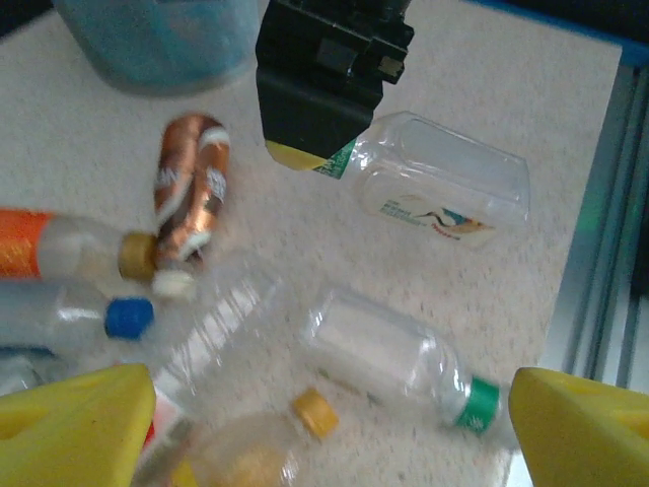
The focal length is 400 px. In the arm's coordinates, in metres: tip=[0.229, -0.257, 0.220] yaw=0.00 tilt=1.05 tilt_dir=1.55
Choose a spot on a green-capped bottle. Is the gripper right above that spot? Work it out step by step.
Green-capped bottle: pixel (390, 357)
Going straight down, the gripper lands at: (319, 459)
Gap right in the image ~ 0.044 m
Gap up in the image ~ 0.055 m
Image right, in the arm's axes = (cos(yaw), sin(yaw)) = (cos(0.00), sin(0.00)) = (1.000, 0.000)
Image up, in the arm's axes = (-sin(yaw), cos(yaw)) = (0.000, 1.000)
Move = gap right * image right + gap up * image up = 0.044 * (1.000, 0.000) + 0.055 * (0.000, 1.000) = (0.044, 0.055) m
Goal = tip + move = (0.229, -0.257) + (0.044, 0.055) = (0.273, -0.202) m
Length of the move = sqrt(0.044**2 + 0.055**2) = 0.070 m
Lined up (within 0.02 m)? 0.070 >= 0.02, so no
